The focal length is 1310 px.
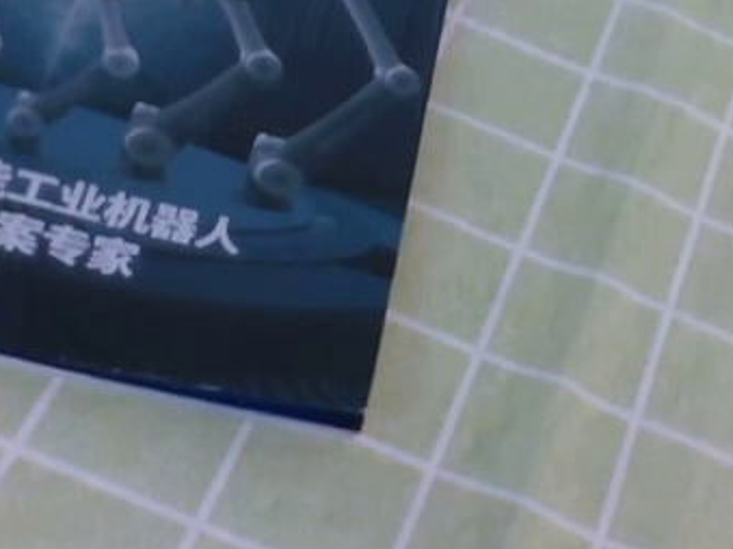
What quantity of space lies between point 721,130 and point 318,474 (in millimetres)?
186

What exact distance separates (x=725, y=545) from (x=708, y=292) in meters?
0.082

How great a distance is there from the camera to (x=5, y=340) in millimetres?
335

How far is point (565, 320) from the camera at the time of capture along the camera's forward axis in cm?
37.0

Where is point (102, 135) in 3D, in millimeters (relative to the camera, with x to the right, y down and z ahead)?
(-73, -39, 375)

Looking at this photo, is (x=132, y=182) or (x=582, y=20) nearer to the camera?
(x=132, y=182)

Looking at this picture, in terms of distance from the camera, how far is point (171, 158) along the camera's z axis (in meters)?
0.374

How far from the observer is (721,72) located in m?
0.440

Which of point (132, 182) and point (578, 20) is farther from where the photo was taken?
point (578, 20)

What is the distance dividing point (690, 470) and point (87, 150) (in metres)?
0.188

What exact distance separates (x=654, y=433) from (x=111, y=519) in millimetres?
146

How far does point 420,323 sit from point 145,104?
10.1cm

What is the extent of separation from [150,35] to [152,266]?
8.2 cm

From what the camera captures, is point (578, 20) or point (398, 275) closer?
point (398, 275)

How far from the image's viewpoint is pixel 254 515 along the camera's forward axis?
32.1 cm

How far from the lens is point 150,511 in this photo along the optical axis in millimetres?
318

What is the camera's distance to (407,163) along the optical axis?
1.278 feet

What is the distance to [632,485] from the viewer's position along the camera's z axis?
34.4cm

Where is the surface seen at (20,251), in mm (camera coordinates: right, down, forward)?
(-90, -6, 349)

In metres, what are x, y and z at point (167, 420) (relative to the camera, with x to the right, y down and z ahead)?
(-0.050, 0.037, 0.332)

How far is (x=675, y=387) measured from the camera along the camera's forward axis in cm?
36.4
